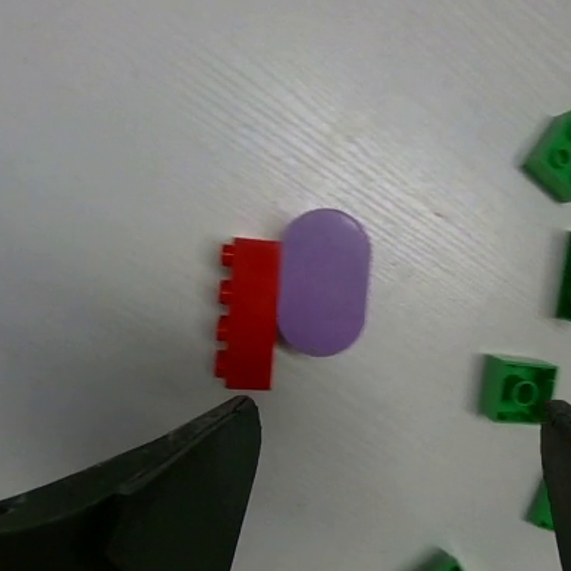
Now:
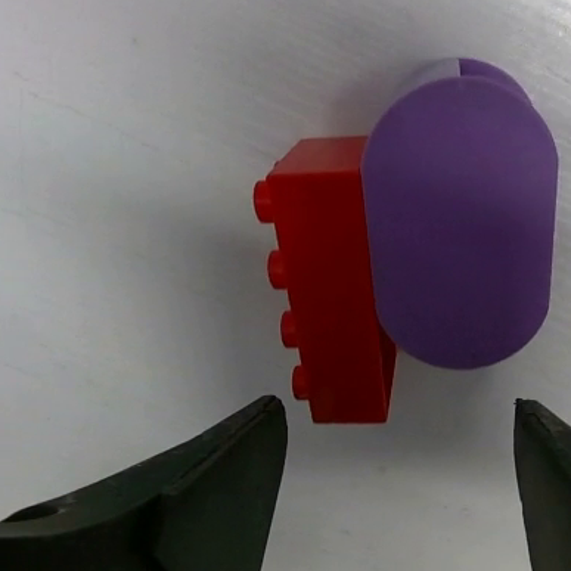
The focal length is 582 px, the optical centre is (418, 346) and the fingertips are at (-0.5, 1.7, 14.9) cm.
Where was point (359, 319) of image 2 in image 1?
[266, 325]
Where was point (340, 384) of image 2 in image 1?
[247, 365]
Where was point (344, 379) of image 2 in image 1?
[250, 362]
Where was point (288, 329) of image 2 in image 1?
[222, 330]
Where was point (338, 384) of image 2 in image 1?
[246, 365]
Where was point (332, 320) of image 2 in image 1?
[251, 325]
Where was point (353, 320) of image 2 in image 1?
[262, 326]
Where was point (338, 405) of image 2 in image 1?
[243, 378]
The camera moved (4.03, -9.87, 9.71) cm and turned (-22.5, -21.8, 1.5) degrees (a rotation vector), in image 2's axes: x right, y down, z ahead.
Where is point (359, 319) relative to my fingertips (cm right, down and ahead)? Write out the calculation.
In image 1: (266, 325)
Lens distortion: small
Without the rotation = (266, 325) rotated by (22.5, 21.8, -1.5) degrees = (487, 82)
Disparity in y = 82 - 319 = -237 px
Pixels from centre = 82 - 346 = -264 px
Depth = (focal length * move down - pixels from centre * move ahead) / disparity = (582 * (-9.87) - (-264) * 9.71) / (-237) = (-5744.34 - (-2563.44)) / (-237) = -3180.9 / (-237) = 13.4 cm
Right of the camera = (x - centre x) * depth / focal length = (359 - 418) * 13.4 / 582 = -1.4 cm
Down from the camera = (y - centre y) * depth / focal length = (319 - 346) * 13.4 / 582 = -0.6 cm
From the fingertips = (right, down, depth) - fingertips = (-1.4, -0.6, 13.4) - (-0.5, 1.7, 14.9) = (-0.9, -2.3, -1.5) cm
Is that point where the fingertips would close? no
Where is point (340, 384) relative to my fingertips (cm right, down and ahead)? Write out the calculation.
In image 1: (247, 365)
Lens distortion: small
Without the rotation = (247, 365) rotated by (22.5, 21.8, -1.5) degrees = (470, 130)
Disparity in y = 130 - 384 = -254 px
Pixels from centre = 130 - 346 = -216 px
Depth = (focal length * move down - pixels from centre * move ahead) / disparity = (582 * (-9.87) - (-216) * 9.71) / (-254) = (-5744.34 - (-2097.36)) / (-254) = -3646.98 / (-254) = 14.4 cm
Right of the camera = (x - centre x) * depth / focal length = (340 - 418) * 14.4 / 582 = -1.9 cm
Down from the camera = (y - centre y) * depth / focal length = (384 - 346) * 14.4 / 582 = 0.9 cm
From the fingertips = (right, down, depth) - fingertips = (-1.9, 0.9, 14.4) - (-0.5, 1.7, 14.9) = (-1.4, -0.8, -0.5) cm
Is that point where the fingertips would close? yes
